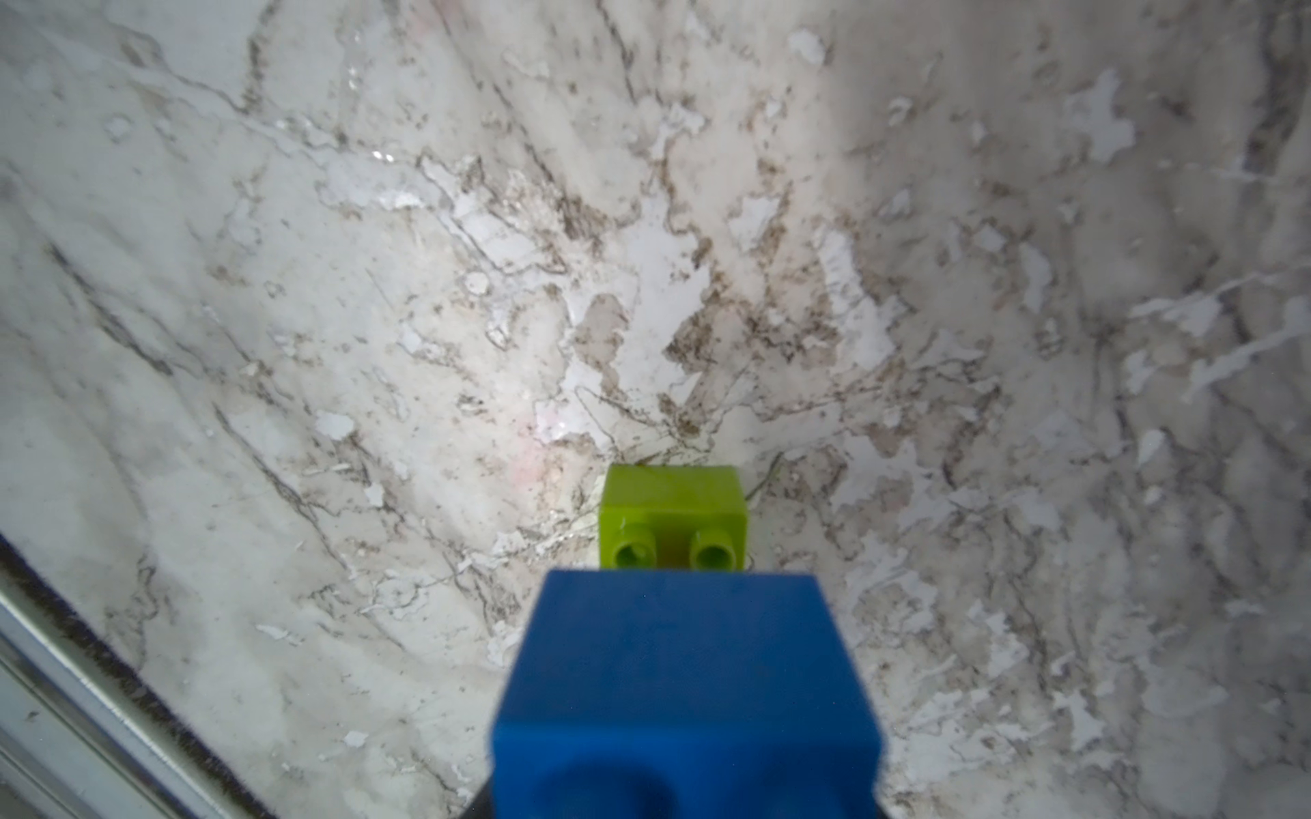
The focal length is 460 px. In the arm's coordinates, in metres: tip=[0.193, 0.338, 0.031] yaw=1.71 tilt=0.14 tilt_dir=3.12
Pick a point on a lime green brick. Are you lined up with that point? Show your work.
Lime green brick: at (673, 508)
Going straight down, the gripper lands at: (659, 572)
Gap right in the image: about 0.002 m
Gap up in the image: about 0.029 m
Image right, in the arm's axes = (cos(yaw), sin(yaw)) = (cos(1.71), sin(1.71)) = (-0.139, 0.990)
Image up, in the arm's axes = (-sin(yaw), cos(yaw)) = (-0.990, -0.139)
Move = gap right * image right + gap up * image up = 0.002 * (-0.139, 0.990) + 0.029 * (-0.990, -0.139) = (-0.029, -0.002) m
Target = tip + move = (0.193, 0.338) + (-0.029, -0.002) = (0.164, 0.336) m
Length of the move = sqrt((-0.029)^2 + (-0.002)^2) = 0.029 m
Lined up (within 0.02 m)? 0.029 >= 0.02, so no
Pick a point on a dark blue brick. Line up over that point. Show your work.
Dark blue brick: at (685, 695)
Going straight down, the gripper lands at: (659, 572)
Gap right in the image: about 0.002 m
Gap up in the image: about 0.028 m (measured in the arm's xy plane; from this camera angle, the point appears below the landing spot)
Image right, in the arm's axes = (cos(yaw), sin(yaw)) = (cos(1.71), sin(1.71)) = (-0.139, 0.990)
Image up, in the arm's axes = (-sin(yaw), cos(yaw)) = (-0.990, -0.139)
Move = gap right * image right + gap up * image up = 0.002 * (-0.139, 0.990) + 0.028 * (-0.990, -0.139) = (-0.028, -0.002) m
Target = tip + move = (0.193, 0.338) + (-0.028, -0.002) = (0.165, 0.336) m
Length of the move = sqrt((-0.028)^2 + (-0.002)^2) = 0.028 m
Lined up before the move (within 0.02 m)? 0.028 >= 0.02, so no
